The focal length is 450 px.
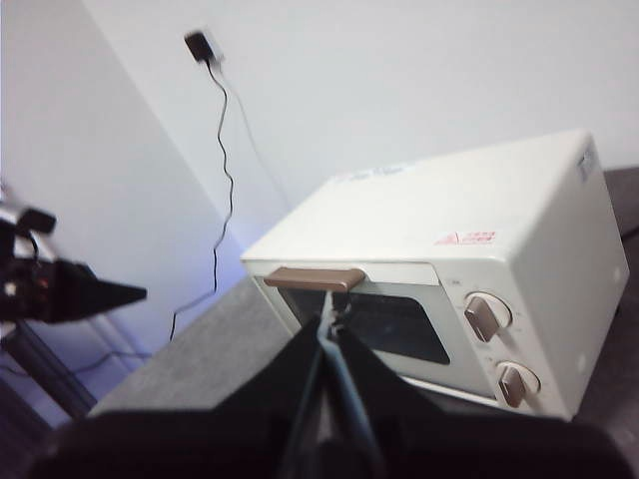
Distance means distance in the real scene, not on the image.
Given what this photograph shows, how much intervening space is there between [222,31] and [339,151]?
37.6cm

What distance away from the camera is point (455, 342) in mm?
399

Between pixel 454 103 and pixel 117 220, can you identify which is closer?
pixel 454 103

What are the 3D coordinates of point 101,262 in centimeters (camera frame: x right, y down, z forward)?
(-72.6, 8.0, 145.2)

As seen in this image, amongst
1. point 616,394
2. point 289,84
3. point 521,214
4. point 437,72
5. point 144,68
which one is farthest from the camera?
point 144,68

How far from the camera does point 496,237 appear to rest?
0.335 metres

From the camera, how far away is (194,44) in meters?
1.090

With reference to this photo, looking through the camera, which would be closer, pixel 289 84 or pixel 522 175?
pixel 522 175

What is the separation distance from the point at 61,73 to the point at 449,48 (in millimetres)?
1147

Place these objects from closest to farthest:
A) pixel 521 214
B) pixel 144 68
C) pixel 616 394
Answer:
pixel 521 214, pixel 616 394, pixel 144 68

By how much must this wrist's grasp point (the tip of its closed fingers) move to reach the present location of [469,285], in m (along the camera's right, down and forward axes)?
(0.108, 0.010, 0.208)

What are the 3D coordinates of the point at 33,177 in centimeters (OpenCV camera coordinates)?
(-85.8, -17.8, 132.0)

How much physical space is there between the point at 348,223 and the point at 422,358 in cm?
16.2

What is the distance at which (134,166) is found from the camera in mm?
1459

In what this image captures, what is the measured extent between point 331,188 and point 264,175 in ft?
2.117

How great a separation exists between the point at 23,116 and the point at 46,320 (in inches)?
47.36

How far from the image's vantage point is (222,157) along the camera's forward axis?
1.332 meters

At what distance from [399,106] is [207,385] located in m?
0.605

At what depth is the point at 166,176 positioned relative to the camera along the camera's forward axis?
59.61 inches

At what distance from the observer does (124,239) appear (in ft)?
4.864

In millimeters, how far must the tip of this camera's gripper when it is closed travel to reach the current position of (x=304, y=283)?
312

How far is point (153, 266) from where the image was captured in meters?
1.548

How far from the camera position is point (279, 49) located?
942mm

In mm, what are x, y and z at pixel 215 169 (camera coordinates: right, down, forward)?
(-347, -213, 1390)

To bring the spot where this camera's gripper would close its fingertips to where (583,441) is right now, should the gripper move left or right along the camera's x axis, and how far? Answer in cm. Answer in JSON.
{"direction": "right", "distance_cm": 3.1}

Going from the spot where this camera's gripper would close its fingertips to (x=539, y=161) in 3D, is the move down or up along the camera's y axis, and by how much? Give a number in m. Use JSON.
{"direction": "up", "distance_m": 0.095}

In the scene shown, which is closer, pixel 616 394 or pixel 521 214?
pixel 521 214
